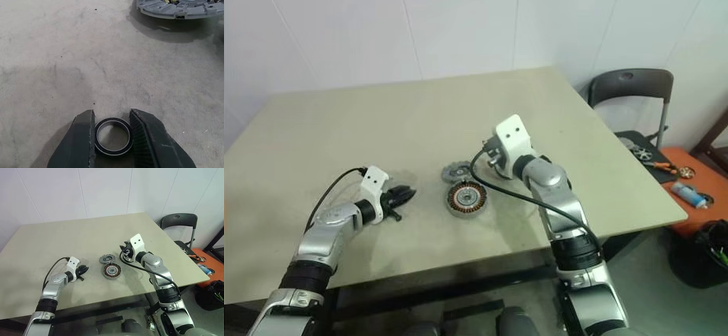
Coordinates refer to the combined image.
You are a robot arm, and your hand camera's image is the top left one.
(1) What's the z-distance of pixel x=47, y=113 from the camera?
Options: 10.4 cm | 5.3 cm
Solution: 10.4 cm
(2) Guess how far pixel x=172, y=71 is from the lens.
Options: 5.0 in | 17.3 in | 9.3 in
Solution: 5.0 in
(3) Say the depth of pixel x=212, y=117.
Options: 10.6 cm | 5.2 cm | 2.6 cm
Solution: 10.6 cm
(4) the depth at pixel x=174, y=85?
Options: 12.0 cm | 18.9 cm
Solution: 12.0 cm
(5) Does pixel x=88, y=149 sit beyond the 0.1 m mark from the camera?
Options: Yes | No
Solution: No
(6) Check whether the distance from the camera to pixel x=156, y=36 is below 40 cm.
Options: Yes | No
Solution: Yes
